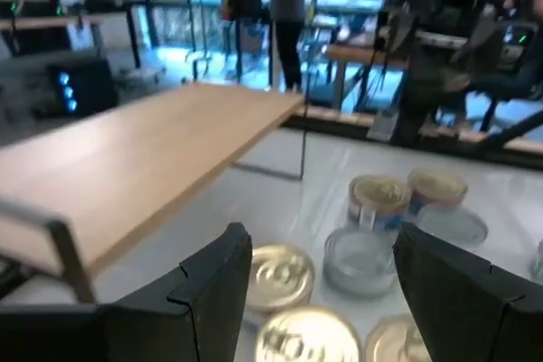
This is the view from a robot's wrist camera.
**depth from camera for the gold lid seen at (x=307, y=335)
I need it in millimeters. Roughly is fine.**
264 mm

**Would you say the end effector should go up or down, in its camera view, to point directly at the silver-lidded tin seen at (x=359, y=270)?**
down

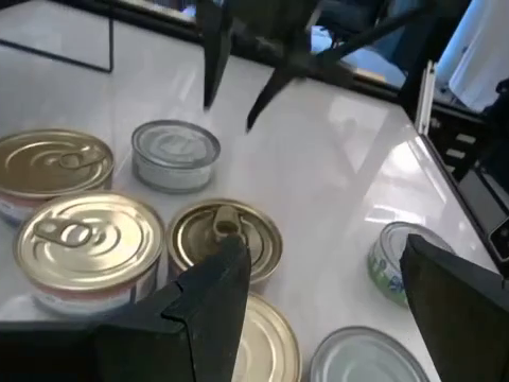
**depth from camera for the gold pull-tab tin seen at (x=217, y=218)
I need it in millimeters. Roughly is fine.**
271 mm

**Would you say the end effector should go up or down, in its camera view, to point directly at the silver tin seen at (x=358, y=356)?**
down

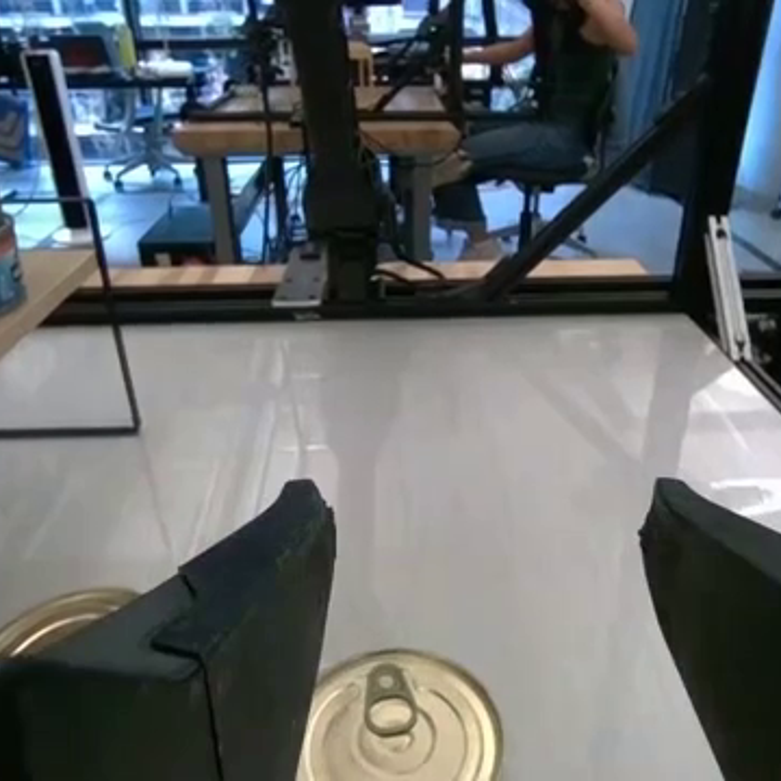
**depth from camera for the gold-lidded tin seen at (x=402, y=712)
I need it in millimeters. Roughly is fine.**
286 mm

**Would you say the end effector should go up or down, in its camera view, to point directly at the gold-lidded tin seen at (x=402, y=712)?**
down

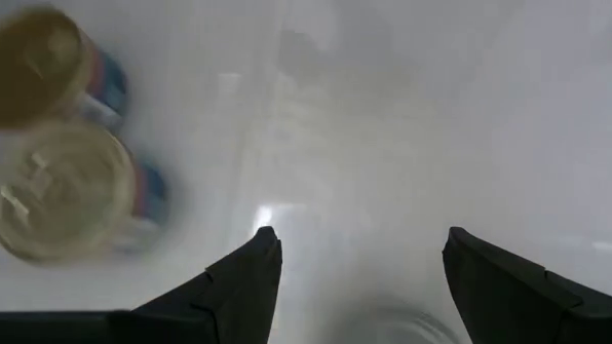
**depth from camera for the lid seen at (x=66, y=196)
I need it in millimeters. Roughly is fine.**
193 mm

